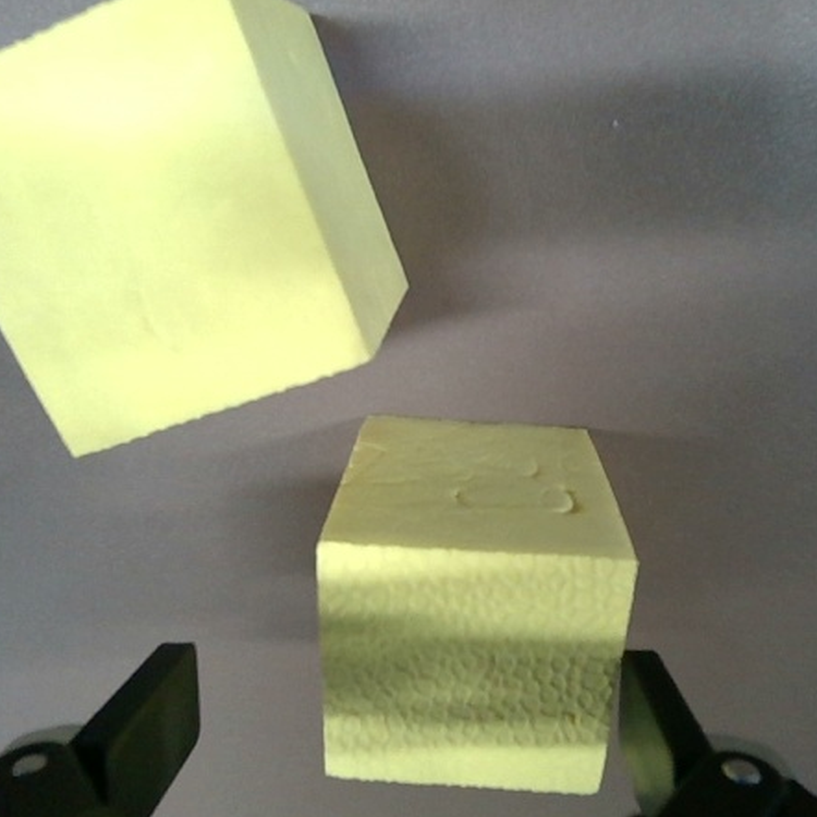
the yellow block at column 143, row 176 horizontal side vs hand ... Left.
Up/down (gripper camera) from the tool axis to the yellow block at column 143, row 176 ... Up.
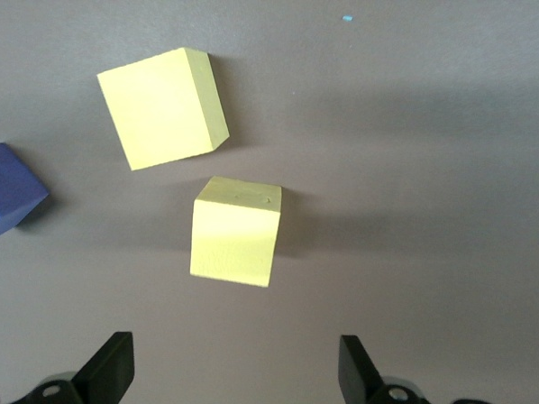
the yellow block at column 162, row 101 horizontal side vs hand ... Left.
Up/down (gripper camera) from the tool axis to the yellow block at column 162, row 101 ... Up.
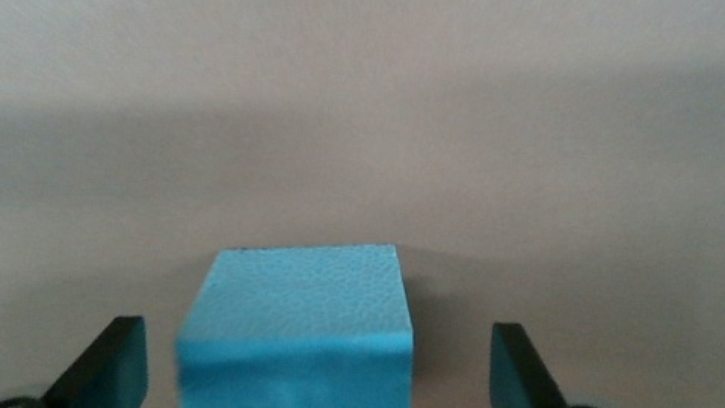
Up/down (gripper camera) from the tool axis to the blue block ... Up.
